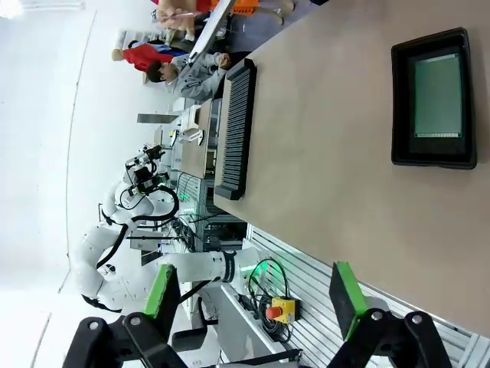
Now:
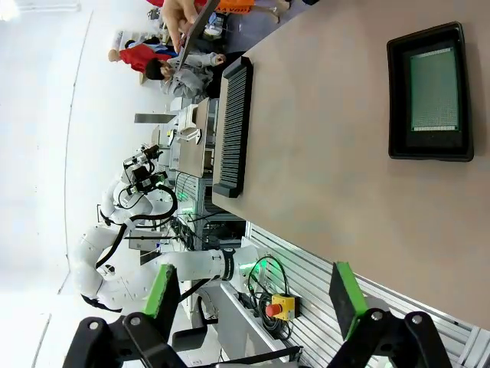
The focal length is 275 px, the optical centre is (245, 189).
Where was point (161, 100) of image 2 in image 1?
[164, 100]
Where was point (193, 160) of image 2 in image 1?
[195, 161]
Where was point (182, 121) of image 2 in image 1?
[185, 122]
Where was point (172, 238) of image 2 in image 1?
[173, 239]
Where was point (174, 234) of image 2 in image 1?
[175, 235]
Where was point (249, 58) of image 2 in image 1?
[252, 60]
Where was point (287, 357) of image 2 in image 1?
[286, 360]
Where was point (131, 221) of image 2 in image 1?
[132, 221]
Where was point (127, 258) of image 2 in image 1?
[128, 258]
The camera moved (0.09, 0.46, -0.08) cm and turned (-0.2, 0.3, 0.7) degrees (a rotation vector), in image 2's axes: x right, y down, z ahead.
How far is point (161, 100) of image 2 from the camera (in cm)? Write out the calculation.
Same point in image 1: (164, 100)
Lens distortion: too large to triangulate
Depth: about 507.5 cm
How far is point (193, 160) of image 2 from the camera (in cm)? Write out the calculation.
Same point in image 1: (195, 161)
Lens distortion: small
With the camera's turn undone = (195, 161) rotated by (0.2, -0.3, -0.7) degrees = (193, 161)
Parallax in y = 161 - 160 = 1 px, too small to triangulate
Depth: about 225.9 cm
